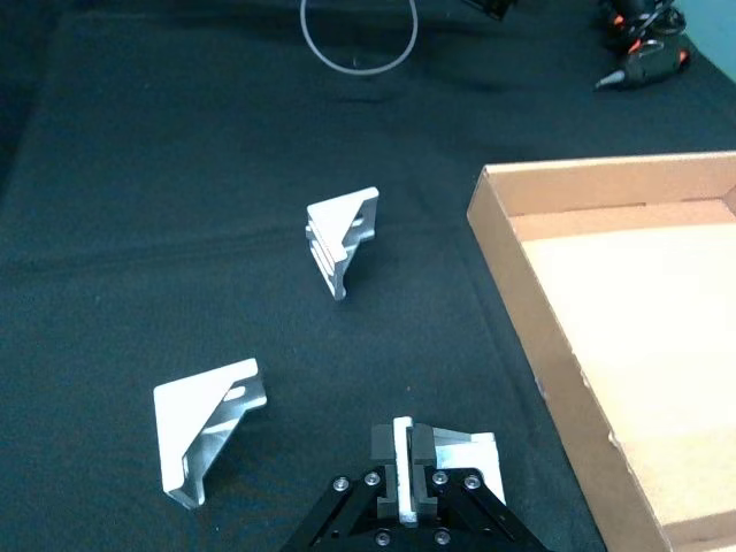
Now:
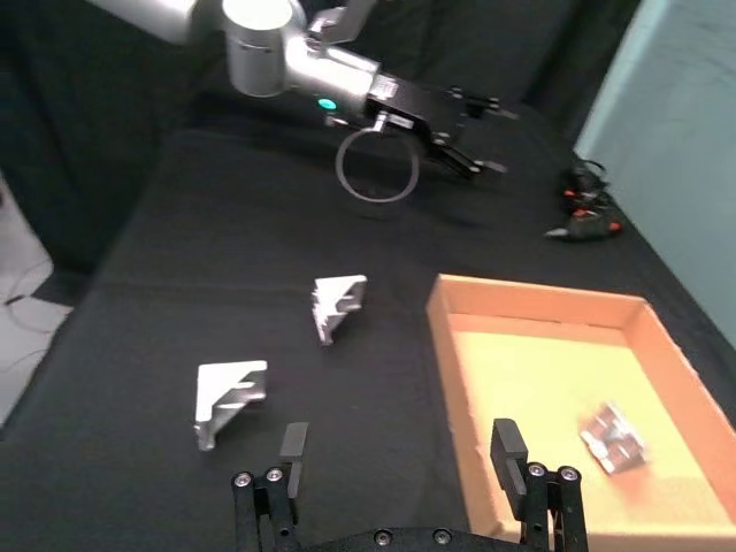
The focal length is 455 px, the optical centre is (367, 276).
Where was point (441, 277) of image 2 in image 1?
[487, 170]
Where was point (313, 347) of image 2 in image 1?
[321, 308]
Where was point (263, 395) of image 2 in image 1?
[264, 399]
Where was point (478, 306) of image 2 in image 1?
[539, 201]
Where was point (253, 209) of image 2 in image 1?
[195, 116]
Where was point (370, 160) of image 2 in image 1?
[344, 19]
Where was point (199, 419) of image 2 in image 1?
[164, 490]
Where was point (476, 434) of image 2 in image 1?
[603, 413]
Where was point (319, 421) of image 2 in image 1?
[353, 421]
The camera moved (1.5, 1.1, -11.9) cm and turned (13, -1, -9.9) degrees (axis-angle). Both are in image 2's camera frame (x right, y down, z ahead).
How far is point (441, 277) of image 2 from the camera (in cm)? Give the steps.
Match in image 1: (487, 170)
Lens distortion: small
Corrected for the turn = (487, 170) rotated by (-13, 1, 9.9) degrees = (500, 297)
Parallax in x = 500 - 441 = 59 px
Pixels from centre = 500 - 367 = 133 px
Depth = (focal length · move right - pixels from centre · move ahead) / parallax = (455 · 1.5 - 133 · (-11.9)) / 59 = (682.5 - (-1582.7)) / 59 = 2265.2 / 59 = 38.4 cm
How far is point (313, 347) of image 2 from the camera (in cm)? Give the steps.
Match in image 1: (321, 308)
Lens distortion: small
Corrected for the turn = (321, 308) rotated by (-13, 1, 9.9) degrees = (313, 406)
Parallax in y = 406 - 347 = 59 px
Pixels from centre = 406 - 276 = 130 px
Depth = (focal length · move down - pixels from centre · move ahead) / parallax = (455 · 1.1 - 130 · (-11.9)) / 59 = (500.5 - (-1547)) / 59 = 2047.5 / 59 = 34.7 cm
